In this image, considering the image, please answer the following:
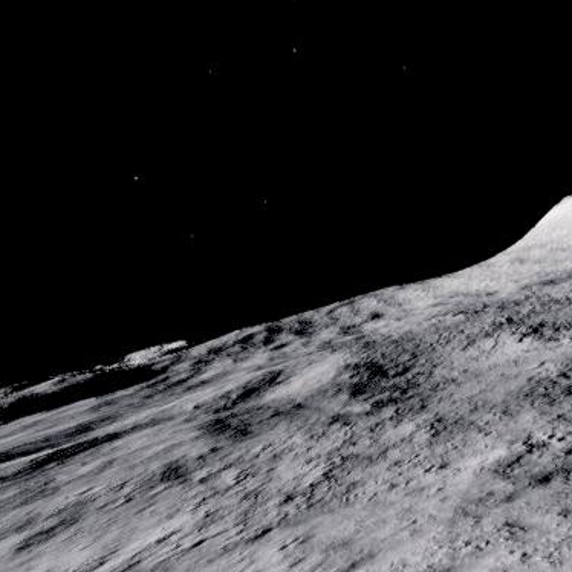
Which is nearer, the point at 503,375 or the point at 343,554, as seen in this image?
the point at 343,554

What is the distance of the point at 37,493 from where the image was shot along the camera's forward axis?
1584 inches

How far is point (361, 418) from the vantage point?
32.8m

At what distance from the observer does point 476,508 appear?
34.2 feet

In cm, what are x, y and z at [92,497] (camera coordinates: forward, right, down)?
(3298, -1194, 1366)

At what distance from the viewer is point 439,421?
25300mm

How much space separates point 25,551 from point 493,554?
24.8 meters

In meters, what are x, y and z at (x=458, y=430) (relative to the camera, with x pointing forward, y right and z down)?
(22.17, 8.32, 7.04)

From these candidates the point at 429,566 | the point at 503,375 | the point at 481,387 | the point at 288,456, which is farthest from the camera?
the point at 503,375

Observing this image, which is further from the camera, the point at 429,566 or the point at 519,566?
the point at 429,566

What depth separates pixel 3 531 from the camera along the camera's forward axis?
31.1 m

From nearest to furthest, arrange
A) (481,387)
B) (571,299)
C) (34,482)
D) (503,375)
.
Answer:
(481,387) < (503,375) < (34,482) < (571,299)

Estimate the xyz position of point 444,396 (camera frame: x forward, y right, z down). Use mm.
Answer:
(32260, 11076, 7821)

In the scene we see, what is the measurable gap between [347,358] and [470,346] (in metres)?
19.7

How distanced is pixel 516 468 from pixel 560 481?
8.22 ft

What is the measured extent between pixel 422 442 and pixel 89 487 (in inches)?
1020

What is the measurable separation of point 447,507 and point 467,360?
3789cm

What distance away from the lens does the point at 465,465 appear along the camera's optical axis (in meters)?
15.7

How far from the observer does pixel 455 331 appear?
63.8 meters

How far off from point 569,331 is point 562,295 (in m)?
23.4

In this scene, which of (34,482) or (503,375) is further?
(34,482)

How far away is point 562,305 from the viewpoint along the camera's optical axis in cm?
5817

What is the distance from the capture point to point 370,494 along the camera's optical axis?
51.4ft
